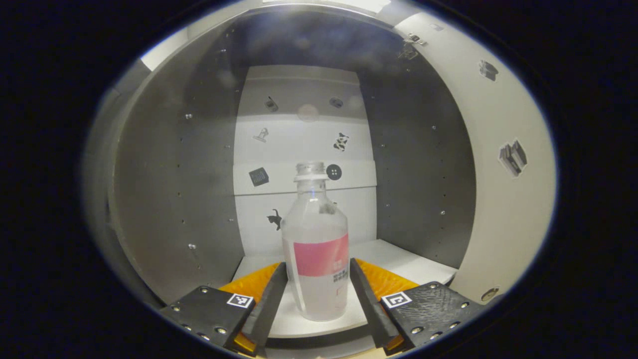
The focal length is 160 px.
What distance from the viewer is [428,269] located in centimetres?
18.8

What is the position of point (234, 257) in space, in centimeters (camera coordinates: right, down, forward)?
(-16.9, 17.5, 25.8)

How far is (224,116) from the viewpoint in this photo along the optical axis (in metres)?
0.252

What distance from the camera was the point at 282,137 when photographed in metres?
0.362

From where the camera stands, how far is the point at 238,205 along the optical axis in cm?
32.9

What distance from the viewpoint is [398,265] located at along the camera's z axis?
23.6cm

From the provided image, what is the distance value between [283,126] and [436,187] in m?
0.366

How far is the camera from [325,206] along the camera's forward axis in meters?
0.116

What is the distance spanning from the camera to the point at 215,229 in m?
0.206

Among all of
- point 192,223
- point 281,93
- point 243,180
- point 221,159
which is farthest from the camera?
point 281,93

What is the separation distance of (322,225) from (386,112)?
14.30 inches

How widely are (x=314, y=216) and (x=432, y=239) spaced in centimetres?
26.1

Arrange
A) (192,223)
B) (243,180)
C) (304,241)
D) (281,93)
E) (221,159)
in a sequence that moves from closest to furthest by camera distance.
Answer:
(304,241), (192,223), (221,159), (243,180), (281,93)

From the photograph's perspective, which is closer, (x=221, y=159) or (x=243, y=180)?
(x=221, y=159)

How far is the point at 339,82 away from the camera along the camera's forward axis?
420 mm

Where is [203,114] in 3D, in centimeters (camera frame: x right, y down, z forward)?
(-16.4, -10.8, 16.5)

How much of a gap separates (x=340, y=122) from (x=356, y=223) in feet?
0.999

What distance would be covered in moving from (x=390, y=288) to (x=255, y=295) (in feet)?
0.308

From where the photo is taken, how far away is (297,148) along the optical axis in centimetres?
36.7

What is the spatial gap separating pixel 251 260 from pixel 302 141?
1.121ft

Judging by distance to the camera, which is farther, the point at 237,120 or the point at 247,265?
the point at 237,120

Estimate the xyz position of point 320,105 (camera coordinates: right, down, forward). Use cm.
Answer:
(0.7, -23.9, 39.4)
